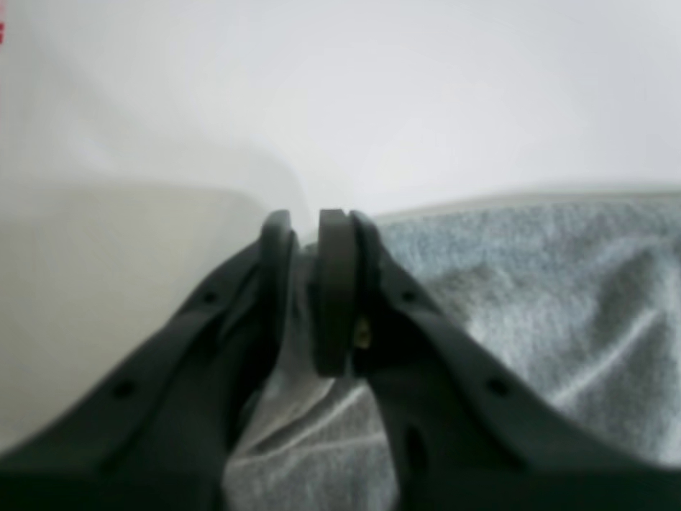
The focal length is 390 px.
Input: camera distance: the surface at (285, 39) less than the surface at (24, 248)? Write 1 for yes and 0 for no.
Output: 0
Input: Which object lies further away from the lens, the surface at (675, 280) or the surface at (192, 119)?
Output: The surface at (675, 280)
Input: Roughly how far is the surface at (675, 280) from the surface at (285, 39) in the actual scene?
Output: 19.4 cm
Input: depth of the surface at (478, 273)
Output: 16.3 cm
Input: Give me the depth of the surface at (476, 83).
Output: 16.7 cm
Input: What's the distance from my viewpoint to the surface at (335, 33)?
Output: 15.4 cm
